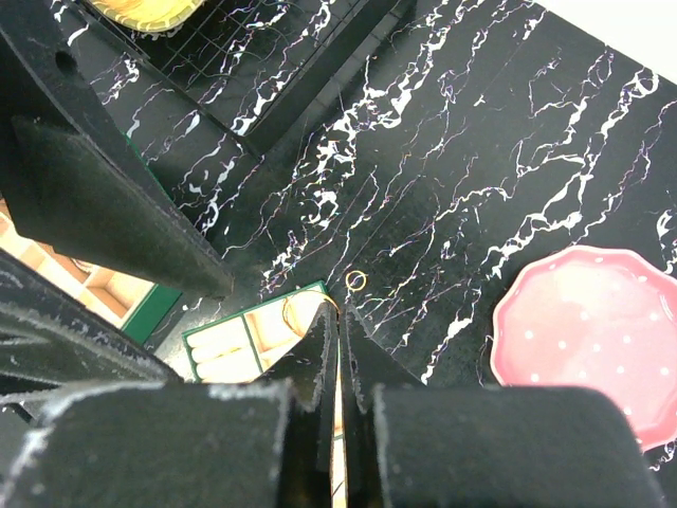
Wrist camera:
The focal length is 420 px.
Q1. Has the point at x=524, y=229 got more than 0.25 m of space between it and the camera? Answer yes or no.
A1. Yes

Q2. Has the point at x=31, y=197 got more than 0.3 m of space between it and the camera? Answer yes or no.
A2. No

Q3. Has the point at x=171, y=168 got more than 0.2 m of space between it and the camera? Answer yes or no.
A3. Yes

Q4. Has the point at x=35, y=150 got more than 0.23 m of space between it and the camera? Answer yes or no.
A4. No

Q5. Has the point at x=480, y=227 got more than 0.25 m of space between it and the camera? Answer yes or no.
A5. Yes

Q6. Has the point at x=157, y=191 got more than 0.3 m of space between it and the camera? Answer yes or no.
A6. No

